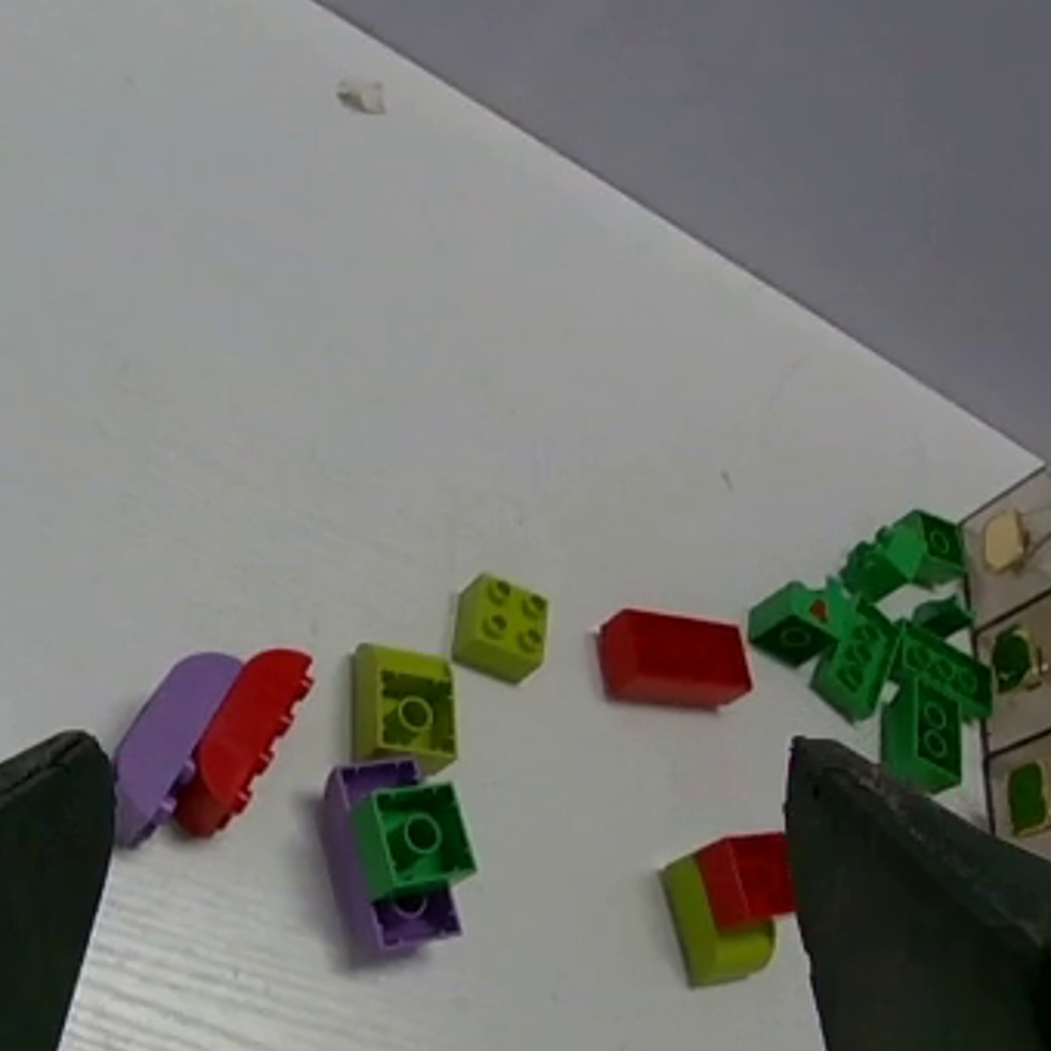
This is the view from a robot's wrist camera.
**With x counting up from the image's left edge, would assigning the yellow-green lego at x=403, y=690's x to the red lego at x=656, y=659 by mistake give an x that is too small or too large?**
too small

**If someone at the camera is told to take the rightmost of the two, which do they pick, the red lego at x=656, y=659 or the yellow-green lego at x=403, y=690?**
the red lego

